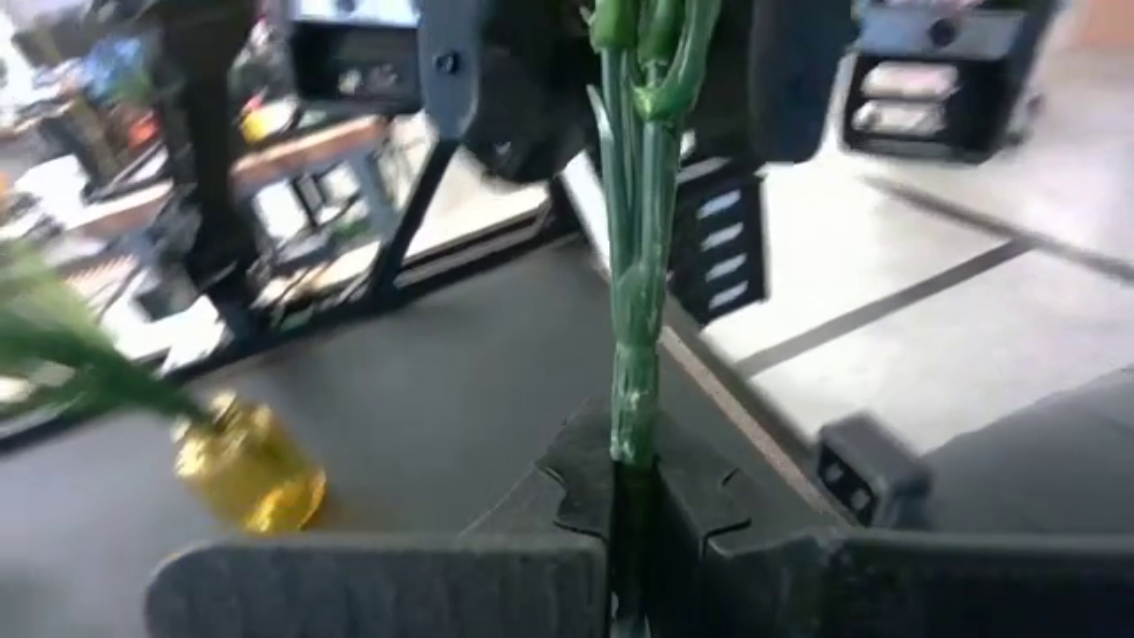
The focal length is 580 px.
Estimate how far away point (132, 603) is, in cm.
37.1
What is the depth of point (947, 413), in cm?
136.8
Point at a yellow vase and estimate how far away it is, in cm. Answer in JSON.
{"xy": [257, 484], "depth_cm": 36.5}
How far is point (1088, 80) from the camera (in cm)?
266.4
